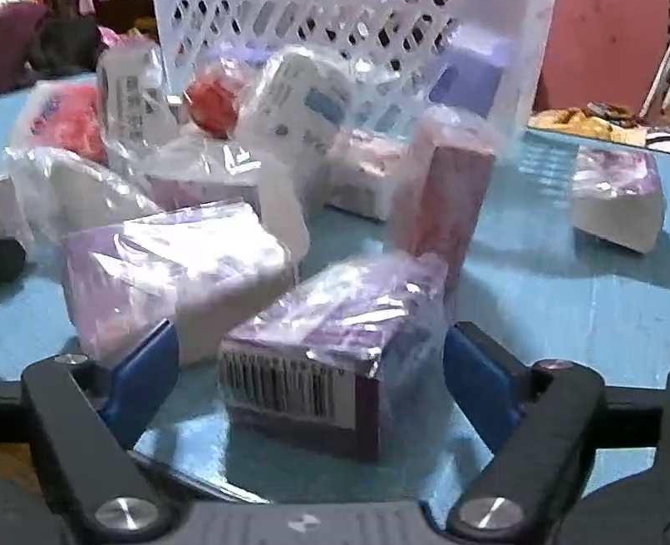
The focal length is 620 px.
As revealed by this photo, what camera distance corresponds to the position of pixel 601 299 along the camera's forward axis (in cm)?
22.7

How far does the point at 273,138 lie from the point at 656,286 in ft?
0.563

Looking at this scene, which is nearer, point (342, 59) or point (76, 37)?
point (342, 59)

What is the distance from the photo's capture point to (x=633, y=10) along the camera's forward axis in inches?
92.79

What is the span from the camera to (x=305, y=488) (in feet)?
0.472

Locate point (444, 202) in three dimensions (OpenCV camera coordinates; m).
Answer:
(0.039, -0.024, 0.217)

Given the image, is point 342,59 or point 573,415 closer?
point 573,415

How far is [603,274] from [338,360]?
0.156m

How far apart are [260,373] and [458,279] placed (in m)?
0.119

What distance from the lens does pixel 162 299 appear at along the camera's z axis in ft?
0.484

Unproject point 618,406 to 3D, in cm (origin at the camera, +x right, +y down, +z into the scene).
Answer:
(4.3, 2.1, 8.6)

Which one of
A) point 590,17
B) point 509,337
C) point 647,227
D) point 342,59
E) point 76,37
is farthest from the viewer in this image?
point 590,17

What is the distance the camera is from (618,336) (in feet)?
0.665

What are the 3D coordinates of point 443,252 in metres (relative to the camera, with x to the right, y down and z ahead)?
(0.040, -0.007, 0.226)

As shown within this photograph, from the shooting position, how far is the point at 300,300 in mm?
147

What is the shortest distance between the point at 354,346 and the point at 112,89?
20.4 centimetres

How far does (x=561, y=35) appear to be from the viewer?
8.265ft

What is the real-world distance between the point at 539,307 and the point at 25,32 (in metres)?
1.403

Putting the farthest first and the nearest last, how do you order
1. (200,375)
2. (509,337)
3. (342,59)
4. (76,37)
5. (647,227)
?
1. (76,37)
2. (342,59)
3. (647,227)
4. (509,337)
5. (200,375)

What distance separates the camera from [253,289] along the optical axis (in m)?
0.158

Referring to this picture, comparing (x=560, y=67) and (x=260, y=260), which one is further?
(x=560, y=67)

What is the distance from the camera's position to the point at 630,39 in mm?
2410

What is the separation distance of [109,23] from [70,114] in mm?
3091
